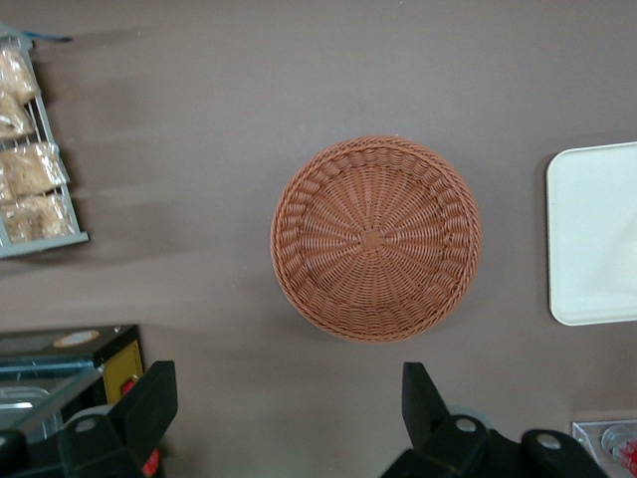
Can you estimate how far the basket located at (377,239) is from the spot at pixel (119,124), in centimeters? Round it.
43 centimeters

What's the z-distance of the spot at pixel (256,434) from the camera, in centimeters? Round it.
65 centimeters

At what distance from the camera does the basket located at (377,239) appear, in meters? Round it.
0.58 meters

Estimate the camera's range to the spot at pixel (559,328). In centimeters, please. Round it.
60 centimeters

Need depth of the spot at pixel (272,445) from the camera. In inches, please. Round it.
26 inches

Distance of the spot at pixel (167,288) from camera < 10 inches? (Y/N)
N

